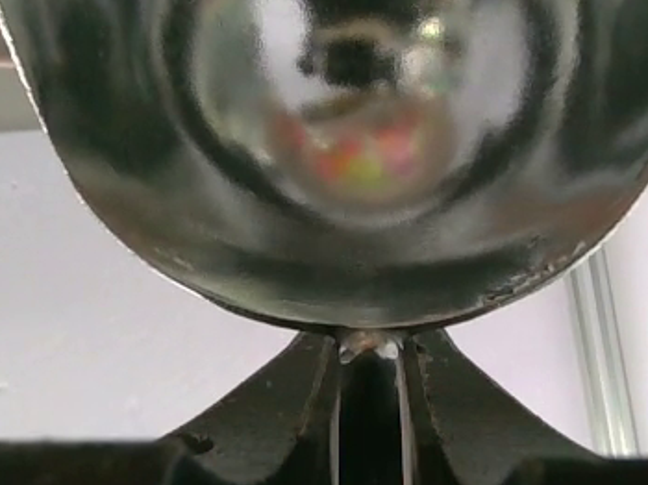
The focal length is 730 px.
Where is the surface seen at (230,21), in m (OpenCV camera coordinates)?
(-0.009, -0.023, 0.074)

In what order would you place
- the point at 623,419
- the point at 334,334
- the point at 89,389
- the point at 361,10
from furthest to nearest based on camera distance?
the point at 623,419
the point at 89,389
the point at 334,334
the point at 361,10

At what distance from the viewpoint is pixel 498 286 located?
89 millimetres

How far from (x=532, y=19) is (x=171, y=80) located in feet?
0.127

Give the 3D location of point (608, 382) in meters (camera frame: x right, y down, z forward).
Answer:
(0.270, 0.133, 0.675)

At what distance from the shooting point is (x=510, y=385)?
65.8cm

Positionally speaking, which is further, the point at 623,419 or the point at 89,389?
the point at 623,419

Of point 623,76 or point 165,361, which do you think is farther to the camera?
point 165,361

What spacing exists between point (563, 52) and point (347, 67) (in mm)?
23

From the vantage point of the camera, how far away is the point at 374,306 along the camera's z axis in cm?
9.0

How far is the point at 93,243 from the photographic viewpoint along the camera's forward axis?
53.3 cm

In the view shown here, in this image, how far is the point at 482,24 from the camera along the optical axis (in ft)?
0.241

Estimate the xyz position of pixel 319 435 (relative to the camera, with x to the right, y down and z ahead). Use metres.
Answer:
(0.000, 0.020, 0.076)

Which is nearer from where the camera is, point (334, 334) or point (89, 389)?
point (334, 334)

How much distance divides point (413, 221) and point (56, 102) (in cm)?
4.2

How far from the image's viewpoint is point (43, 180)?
0.522 metres

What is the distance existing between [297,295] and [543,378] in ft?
2.061

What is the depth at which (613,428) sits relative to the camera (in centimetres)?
67.3

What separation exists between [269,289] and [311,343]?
0.019m

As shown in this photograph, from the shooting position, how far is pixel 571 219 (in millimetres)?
86

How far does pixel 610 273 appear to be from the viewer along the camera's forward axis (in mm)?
676

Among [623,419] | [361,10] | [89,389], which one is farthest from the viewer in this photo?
[623,419]

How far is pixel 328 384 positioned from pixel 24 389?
47.7 cm
